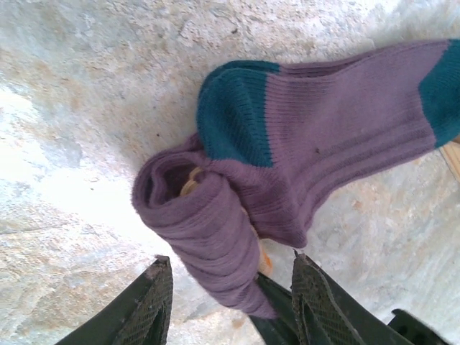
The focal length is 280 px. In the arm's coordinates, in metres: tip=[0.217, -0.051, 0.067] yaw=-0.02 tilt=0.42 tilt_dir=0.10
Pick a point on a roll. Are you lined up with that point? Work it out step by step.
Roll: at (211, 230)
Where the gripper would land: (208, 231)
Gap right in the image ≈ 0.002 m
Gap up in the image ≈ 0.000 m
Image right, in the arm's axes = (cos(yaw), sin(yaw)) = (cos(-0.02), sin(-0.02)) = (1.000, -0.020)
Image up, in the arm's axes = (-sin(yaw), cos(yaw)) = (0.020, 1.000)
Move = gap right × image right + gap up × image up = 0.002 × (1.000, -0.020) + 0.000 × (0.020, 1.000) = (0.002, 0.000) m
Target = tip + move = (0.217, -0.051) + (0.002, 0.000) = (0.219, -0.051) m
Distance to move = √(0.002² + 0.000²) = 0.002 m
Lined up (within 0.02 m)? 0.002 < 0.02, so yes
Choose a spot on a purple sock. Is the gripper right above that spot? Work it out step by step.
Purple sock: at (338, 136)
Where the gripper would land: (208, 231)
Gap right in the image ≈ 0.092 m
Gap up in the image ≈ 0.021 m
Image right, in the arm's axes = (cos(yaw), sin(yaw)) = (cos(-0.02), sin(-0.02)) = (1.000, -0.020)
Image up, in the arm's axes = (-sin(yaw), cos(yaw)) = (0.020, 1.000)
Move = gap right × image right + gap up × image up = 0.092 × (1.000, -0.020) + 0.021 × (0.020, 1.000) = (0.092, 0.019) m
Target = tip + move = (0.217, -0.051) + (0.092, 0.019) = (0.309, -0.032) m
Distance to move = √(0.092² + 0.019²) = 0.094 m
Lined up (within 0.02 m)? 0.094 ≥ 0.02, so no
